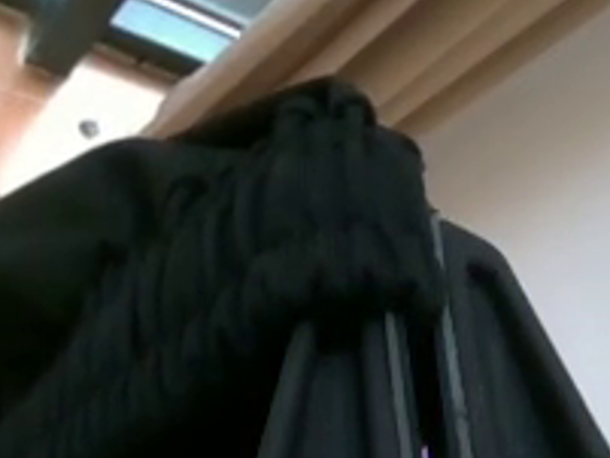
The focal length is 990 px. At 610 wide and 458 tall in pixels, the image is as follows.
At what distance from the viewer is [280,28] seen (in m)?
1.08

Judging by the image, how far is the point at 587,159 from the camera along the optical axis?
0.99 metres

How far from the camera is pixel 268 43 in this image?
110.5 cm

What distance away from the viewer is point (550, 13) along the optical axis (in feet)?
3.45

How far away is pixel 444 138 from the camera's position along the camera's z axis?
1.19m

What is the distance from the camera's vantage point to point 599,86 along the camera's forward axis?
0.99 m

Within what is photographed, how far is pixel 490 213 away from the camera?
1.09 m

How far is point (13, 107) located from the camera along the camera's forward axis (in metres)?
1.26

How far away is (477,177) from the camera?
1.12 meters
